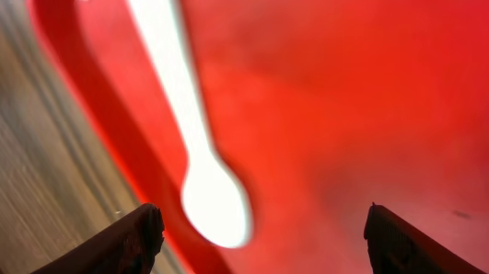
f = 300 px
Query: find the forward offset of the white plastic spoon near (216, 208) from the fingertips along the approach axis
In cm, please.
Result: 5.5 cm
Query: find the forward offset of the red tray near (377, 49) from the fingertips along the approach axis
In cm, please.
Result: 6.5 cm
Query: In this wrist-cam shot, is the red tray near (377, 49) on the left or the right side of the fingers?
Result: right
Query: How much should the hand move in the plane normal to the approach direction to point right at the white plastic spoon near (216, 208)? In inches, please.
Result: 1.0 in left and 1.9 in down
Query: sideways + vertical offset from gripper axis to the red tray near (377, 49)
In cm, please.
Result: 5.3 cm right and 3.9 cm up
